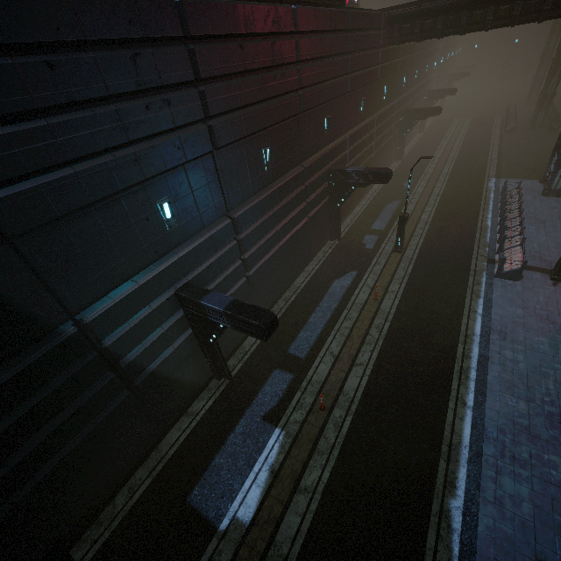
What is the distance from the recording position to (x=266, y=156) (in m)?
11.7

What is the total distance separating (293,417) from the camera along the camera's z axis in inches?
407

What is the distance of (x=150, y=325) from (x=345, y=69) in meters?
16.8

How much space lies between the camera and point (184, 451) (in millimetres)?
9891

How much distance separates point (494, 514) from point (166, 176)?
13053 millimetres

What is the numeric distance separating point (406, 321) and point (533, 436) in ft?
18.6

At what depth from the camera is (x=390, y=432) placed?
9.51 meters

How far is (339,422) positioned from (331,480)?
181 centimetres

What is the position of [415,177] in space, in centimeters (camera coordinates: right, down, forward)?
(1277, -978, 2662)

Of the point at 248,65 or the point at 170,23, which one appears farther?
the point at 248,65

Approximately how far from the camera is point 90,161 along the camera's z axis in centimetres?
631

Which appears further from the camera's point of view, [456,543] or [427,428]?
[427,428]

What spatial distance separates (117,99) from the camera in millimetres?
6590

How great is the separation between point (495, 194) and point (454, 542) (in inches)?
921

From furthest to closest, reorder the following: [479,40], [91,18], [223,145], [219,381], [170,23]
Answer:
[479,40]
[219,381]
[223,145]
[170,23]
[91,18]

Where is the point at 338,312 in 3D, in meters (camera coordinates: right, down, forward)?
(2.95, 1.62, 14.19)

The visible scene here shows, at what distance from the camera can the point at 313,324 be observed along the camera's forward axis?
45.2ft

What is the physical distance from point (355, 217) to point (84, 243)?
61.9 ft

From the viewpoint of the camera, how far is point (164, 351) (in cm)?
953

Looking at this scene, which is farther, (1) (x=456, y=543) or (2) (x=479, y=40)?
(2) (x=479, y=40)

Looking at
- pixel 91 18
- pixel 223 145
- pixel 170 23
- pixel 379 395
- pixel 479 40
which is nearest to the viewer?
pixel 91 18

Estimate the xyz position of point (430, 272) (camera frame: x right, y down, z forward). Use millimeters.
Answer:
(8408, -466, 15688)

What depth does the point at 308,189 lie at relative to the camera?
15344mm
